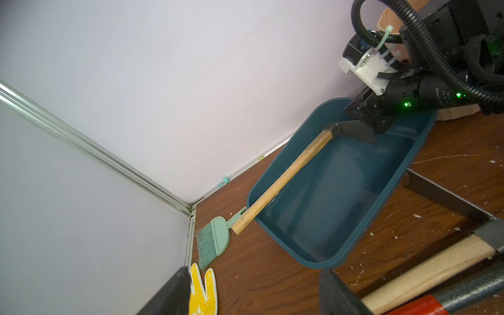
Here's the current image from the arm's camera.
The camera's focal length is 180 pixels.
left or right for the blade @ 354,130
right
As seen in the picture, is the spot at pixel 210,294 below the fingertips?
yes
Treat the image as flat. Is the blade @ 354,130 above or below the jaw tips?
above
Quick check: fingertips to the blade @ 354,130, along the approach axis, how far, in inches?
13.3 in
